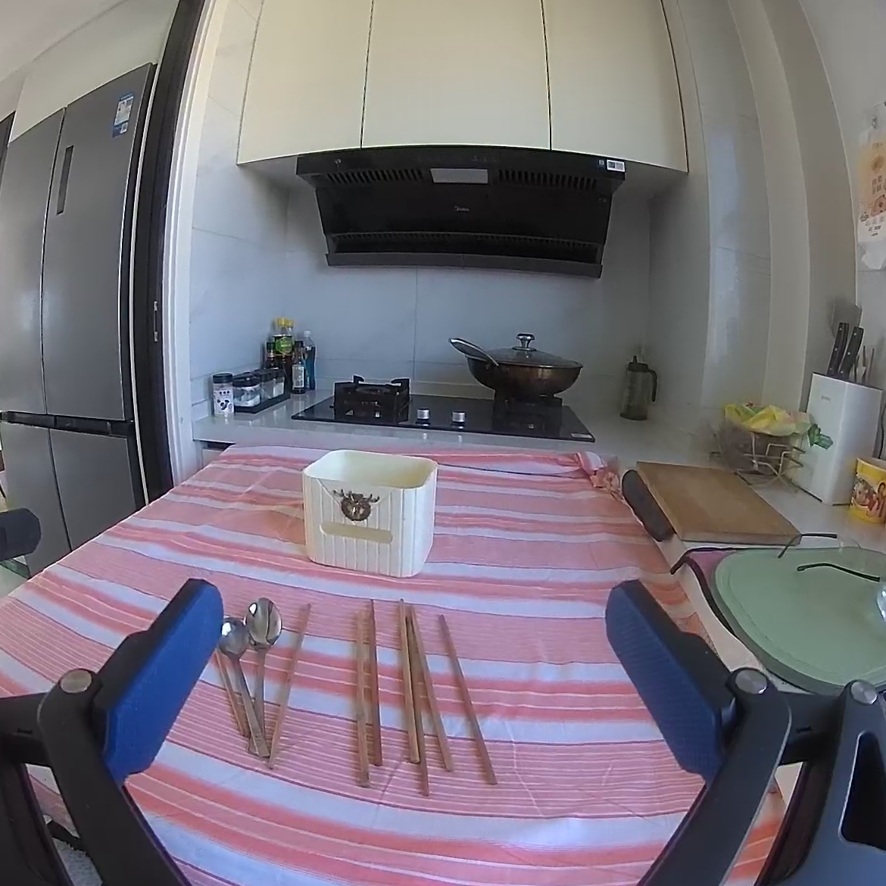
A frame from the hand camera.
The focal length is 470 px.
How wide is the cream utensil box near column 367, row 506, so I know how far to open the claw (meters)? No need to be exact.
0.17 m
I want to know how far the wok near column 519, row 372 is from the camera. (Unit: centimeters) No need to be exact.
111 cm
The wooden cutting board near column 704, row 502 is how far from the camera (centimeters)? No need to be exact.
63 cm
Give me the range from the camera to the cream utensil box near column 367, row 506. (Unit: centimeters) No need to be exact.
56 cm
